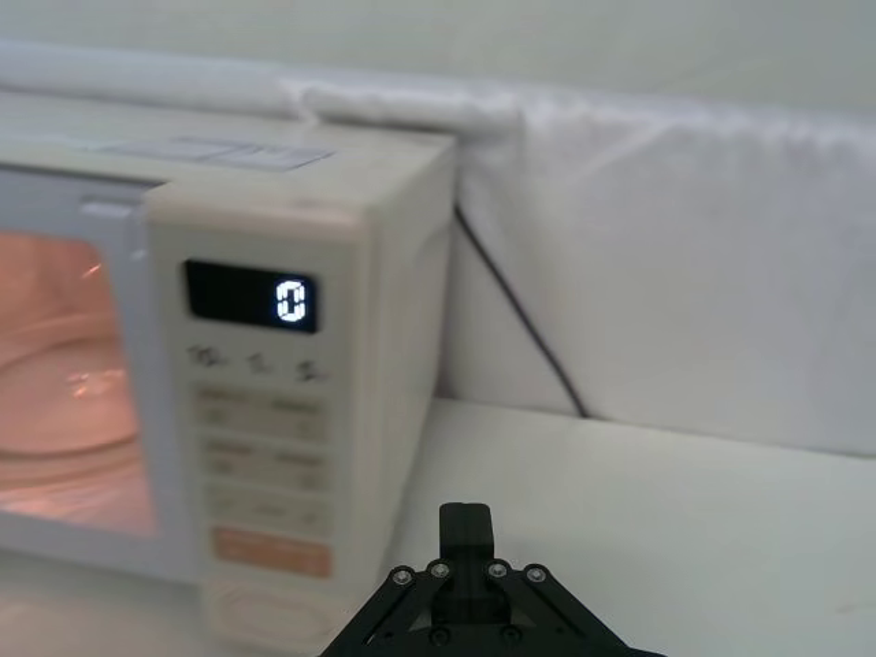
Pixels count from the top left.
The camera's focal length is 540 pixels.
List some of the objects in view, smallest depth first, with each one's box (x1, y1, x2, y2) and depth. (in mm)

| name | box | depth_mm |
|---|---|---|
| white microwave oven | [0, 93, 454, 652] | 207 |
| white cloth | [0, 42, 876, 454] | 456 |
| black power cord | [454, 205, 590, 419] | 510 |

